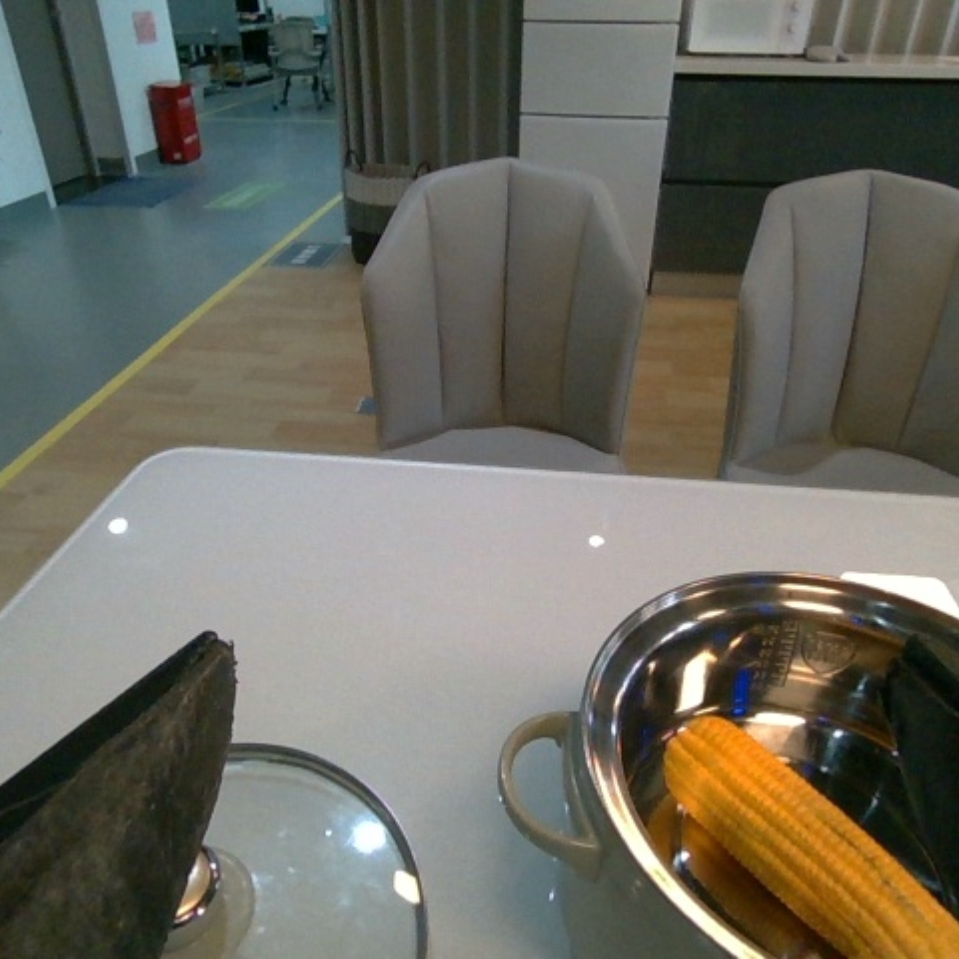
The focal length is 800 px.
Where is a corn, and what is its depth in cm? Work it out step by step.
Location: (788, 834)
Endpoints: (780, 897), (850, 820)
Size in the image = √((850 − 780)² + (897 − 820)²) = 104 px
True size ≈ 4.8 cm
Distance = focal length × true size ÷ size in the image = 800 × 4.8 ÷ 104 = 36.9 cm
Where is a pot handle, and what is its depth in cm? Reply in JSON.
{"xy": [578, 850], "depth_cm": 32.5}
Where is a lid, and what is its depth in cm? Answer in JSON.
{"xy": [320, 848], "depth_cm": 45.7}
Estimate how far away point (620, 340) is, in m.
1.34
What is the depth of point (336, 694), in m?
0.56
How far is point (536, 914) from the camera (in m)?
0.42
